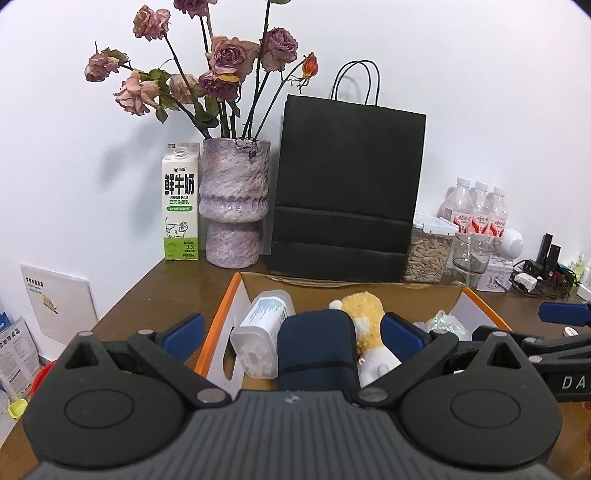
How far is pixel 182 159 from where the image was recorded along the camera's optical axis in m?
0.471

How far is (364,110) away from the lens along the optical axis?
421mm

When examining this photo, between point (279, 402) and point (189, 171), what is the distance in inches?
19.49

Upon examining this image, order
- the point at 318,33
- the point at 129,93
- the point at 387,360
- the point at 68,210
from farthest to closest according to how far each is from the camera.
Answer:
the point at 68,210 > the point at 318,33 > the point at 129,93 > the point at 387,360

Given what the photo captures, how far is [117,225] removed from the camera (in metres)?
0.610

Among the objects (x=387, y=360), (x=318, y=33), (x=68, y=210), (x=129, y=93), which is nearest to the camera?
(x=387, y=360)

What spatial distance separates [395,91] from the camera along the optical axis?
1.618 feet

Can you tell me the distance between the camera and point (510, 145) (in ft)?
1.667

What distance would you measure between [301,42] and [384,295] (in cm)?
51.8

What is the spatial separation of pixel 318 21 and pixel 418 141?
1.125 ft

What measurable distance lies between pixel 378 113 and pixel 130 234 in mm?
629

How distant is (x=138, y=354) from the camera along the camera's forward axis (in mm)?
74

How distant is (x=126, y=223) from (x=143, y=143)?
207 mm

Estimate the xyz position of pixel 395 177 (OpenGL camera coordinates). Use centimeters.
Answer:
(17.8, 12.2, -44.7)

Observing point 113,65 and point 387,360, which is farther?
point 113,65

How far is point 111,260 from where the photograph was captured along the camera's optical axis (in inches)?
25.38

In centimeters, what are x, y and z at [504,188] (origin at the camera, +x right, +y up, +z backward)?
(54.5, 15.3, -54.9)

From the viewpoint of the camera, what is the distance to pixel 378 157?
0.442 meters

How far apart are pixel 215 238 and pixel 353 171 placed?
280 millimetres

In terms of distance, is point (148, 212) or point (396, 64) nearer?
point (396, 64)

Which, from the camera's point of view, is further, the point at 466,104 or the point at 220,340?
the point at 466,104

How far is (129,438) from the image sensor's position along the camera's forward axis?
0.125 feet

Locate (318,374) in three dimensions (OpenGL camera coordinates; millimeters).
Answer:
(20, -101, -202)
